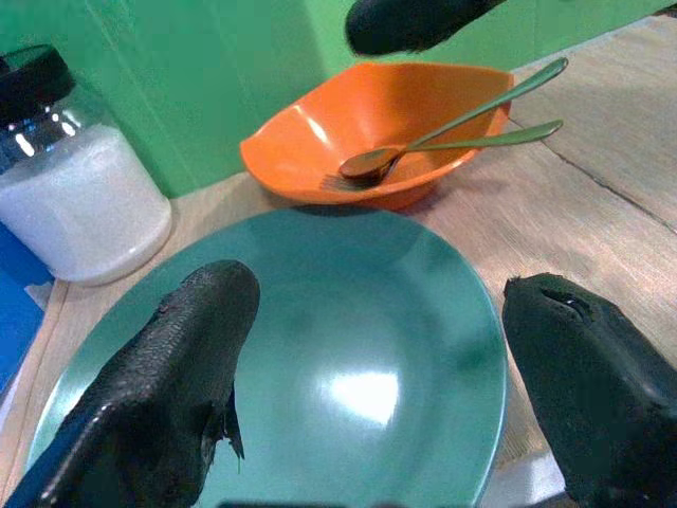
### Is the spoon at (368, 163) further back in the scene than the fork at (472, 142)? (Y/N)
Y

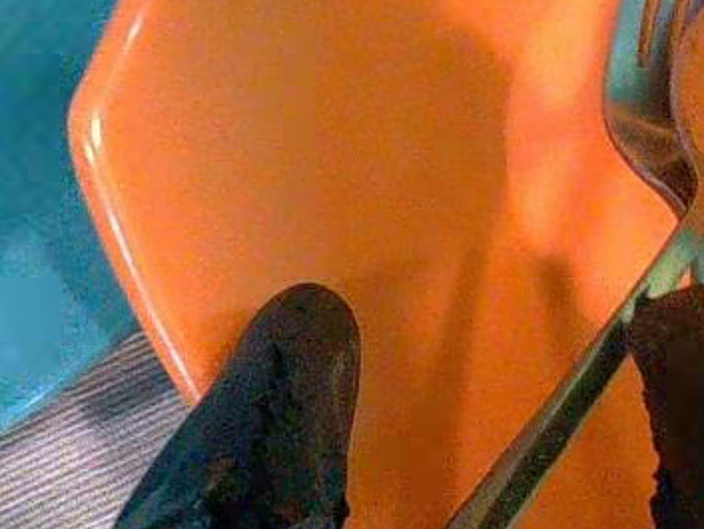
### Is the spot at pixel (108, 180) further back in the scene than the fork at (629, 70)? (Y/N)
N

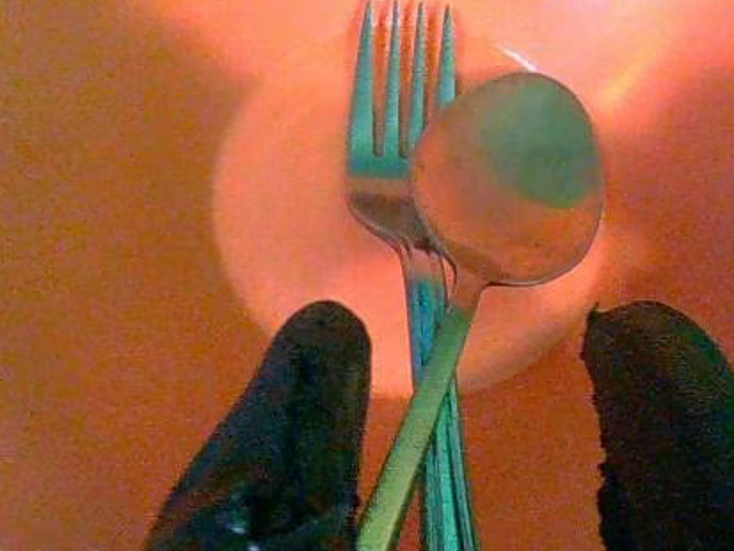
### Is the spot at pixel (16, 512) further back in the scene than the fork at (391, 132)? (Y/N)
N

